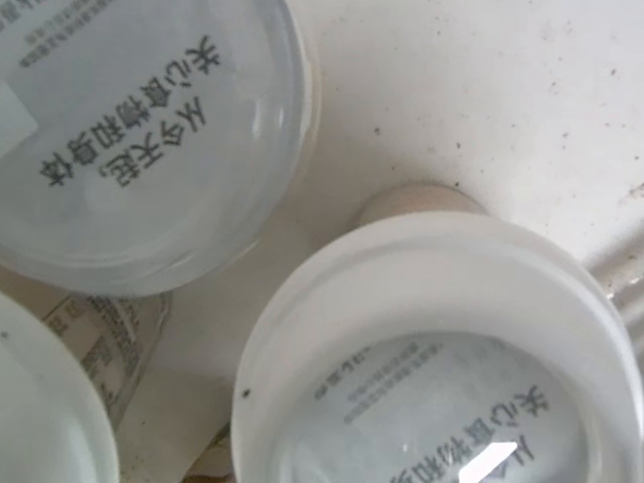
How far does the camera sit from the point at (384, 327)? Answer in a sentence. The distance from the camera to the point at (384, 327) is 0.098m.
How far is the point at (542, 202) from me, looking through this camera? Tell me briefly. The depth at the point at (542, 202) is 0.168m.
how far the point at (265, 459) from the point at (384, 327)
Tell me briefly. The point at (265, 459) and the point at (384, 327) are 0.029m apart.
The point at (581, 70) further away than the point at (253, 443)? Answer yes or no. yes
how far away is the point at (265, 459) from the camera in this shot
Tell me briefly. The point at (265, 459) sits 0.109m from the camera.
What's the distance from my viewpoint to the point at (419, 314)? Tell me briefly. The point at (419, 314) is at a depth of 0.097m.
